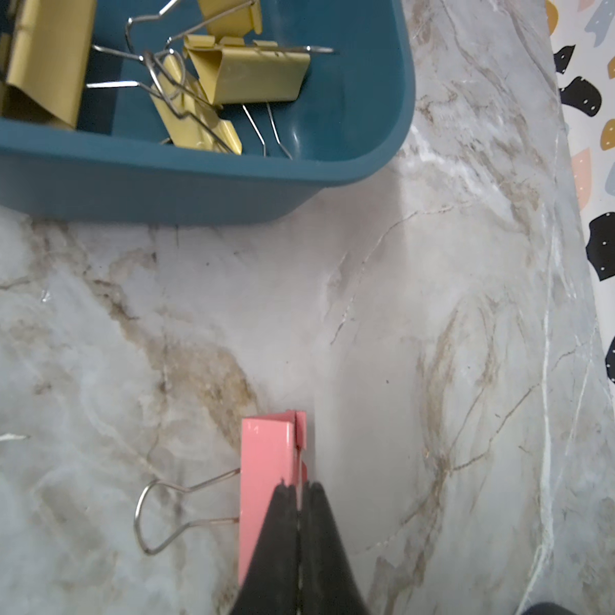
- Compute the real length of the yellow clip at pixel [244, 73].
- My estimate is 4.9 centimetres.
